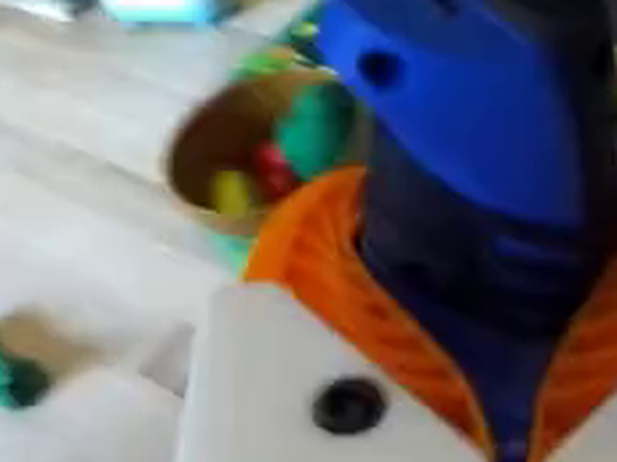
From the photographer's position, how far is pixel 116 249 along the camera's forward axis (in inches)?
31.72

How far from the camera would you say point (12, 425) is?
0.70m

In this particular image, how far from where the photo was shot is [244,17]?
1.00 metres

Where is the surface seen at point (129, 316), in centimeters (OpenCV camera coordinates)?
(-12.4, 6.0, 74.4)

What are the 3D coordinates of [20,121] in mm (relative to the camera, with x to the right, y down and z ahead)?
(-267, -106, 986)

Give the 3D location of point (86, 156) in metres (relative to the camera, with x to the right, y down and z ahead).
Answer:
(-0.191, -0.068, 0.912)

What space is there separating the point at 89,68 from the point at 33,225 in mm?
231

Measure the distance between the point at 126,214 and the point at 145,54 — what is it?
0.813 feet

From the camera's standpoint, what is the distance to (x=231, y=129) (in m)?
0.71

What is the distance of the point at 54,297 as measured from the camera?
0.78 metres

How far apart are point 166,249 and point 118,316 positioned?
0.07 meters

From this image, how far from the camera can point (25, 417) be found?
0.70m

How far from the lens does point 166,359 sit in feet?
2.30

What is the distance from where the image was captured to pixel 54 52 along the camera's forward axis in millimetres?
1070

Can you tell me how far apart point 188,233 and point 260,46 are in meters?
0.25

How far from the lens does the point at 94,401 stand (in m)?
0.69

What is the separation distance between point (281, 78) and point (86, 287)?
222 mm
